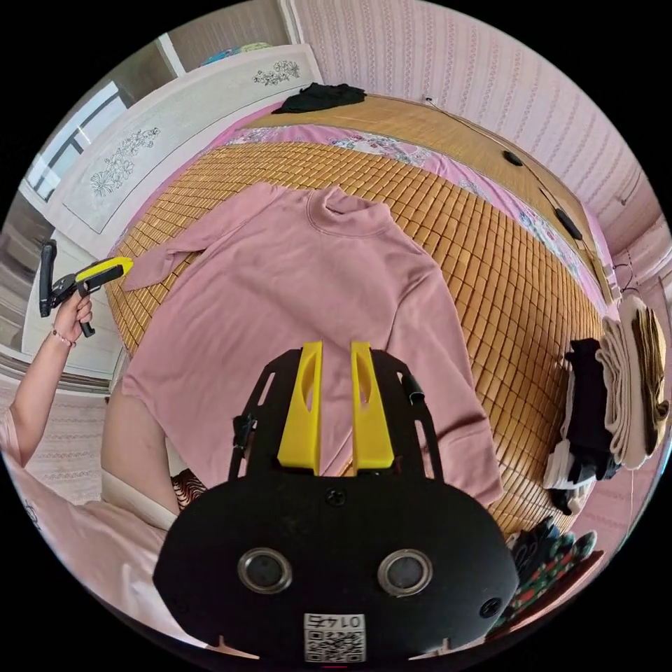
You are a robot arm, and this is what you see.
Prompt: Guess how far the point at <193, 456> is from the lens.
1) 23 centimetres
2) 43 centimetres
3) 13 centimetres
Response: 1)

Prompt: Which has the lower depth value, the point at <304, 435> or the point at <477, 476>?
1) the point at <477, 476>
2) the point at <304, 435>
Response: 2)

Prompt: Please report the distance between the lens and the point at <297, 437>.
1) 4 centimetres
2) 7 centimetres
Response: 2)

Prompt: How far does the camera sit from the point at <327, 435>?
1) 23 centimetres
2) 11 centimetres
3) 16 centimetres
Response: 1)

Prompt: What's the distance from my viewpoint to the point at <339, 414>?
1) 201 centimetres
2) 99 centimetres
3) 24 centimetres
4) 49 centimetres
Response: 3)

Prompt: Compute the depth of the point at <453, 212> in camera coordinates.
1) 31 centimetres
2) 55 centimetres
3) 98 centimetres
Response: 1)

